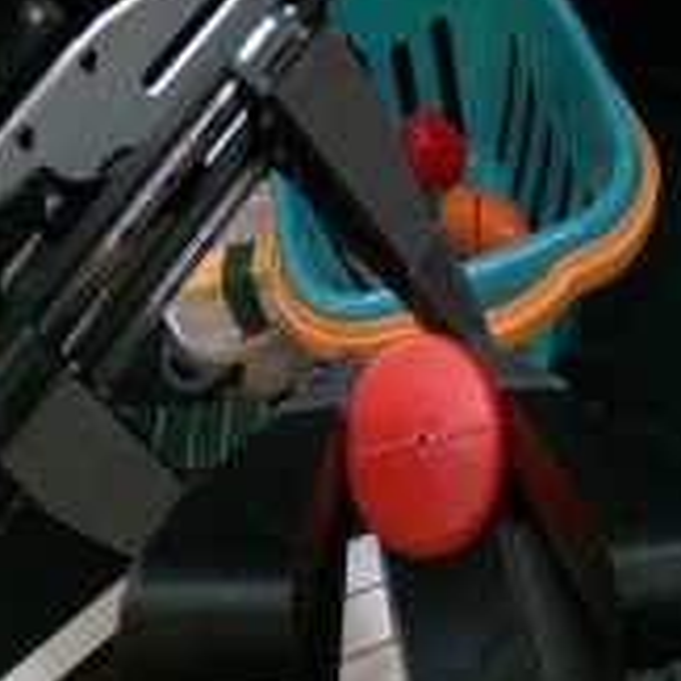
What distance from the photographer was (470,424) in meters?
0.110

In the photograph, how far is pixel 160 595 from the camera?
75mm

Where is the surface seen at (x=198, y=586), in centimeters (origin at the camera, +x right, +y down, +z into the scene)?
(-1.6, 2.0, 7.5)

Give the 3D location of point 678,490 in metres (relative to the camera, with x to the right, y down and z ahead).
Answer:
(0.043, 0.014, 0.081)

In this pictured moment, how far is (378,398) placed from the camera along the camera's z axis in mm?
113

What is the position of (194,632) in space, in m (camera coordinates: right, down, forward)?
(-0.016, 0.024, 0.073)

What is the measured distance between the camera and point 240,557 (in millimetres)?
78

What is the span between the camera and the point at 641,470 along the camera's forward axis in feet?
0.281

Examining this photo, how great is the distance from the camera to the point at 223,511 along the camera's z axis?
0.283ft

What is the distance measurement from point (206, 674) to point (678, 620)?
5.1cm

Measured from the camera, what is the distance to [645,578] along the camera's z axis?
7.1 cm

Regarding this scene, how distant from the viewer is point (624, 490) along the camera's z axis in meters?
0.082

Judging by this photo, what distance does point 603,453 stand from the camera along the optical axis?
91mm
